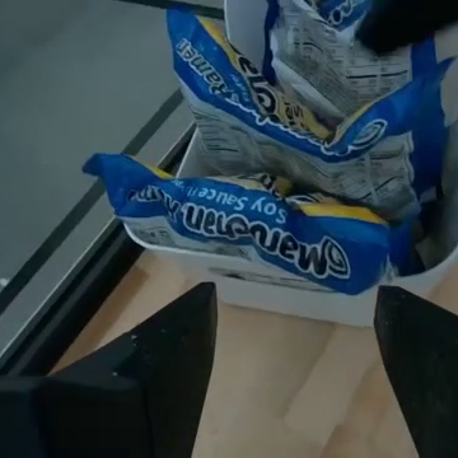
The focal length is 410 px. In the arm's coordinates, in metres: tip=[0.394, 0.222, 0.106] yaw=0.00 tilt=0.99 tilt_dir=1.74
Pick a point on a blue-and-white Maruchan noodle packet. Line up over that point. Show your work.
Blue-and-white Maruchan noodle packet: pixel (317, 237)
Where the gripper would land: (344, 401)
Gap right in the image: about 0.005 m, after correcting for the viewing angle (in raw pixels, the point is left of the landing spot)
Gap up in the image: about 0.025 m
Image right, in the arm's axes = (cos(yaw), sin(yaw)) = (cos(0.00), sin(0.00)) = (1.000, 0.000)
Image up, in the arm's axes = (-sin(yaw), cos(yaw)) = (0.000, 1.000)
Move = gap right * image right + gap up * image up = 0.005 * (1.000, 0.000) + 0.025 * (0.000, 1.000) = (0.005, 0.025) m
Target = tip + move = (0.394, 0.222) + (0.005, 0.025) = (0.399, 0.247) m
Length of the move = sqrt(0.005^2 + 0.025^2) = 0.025 m
Lined up already (within 0.02 m)? 0.025 >= 0.02, so no
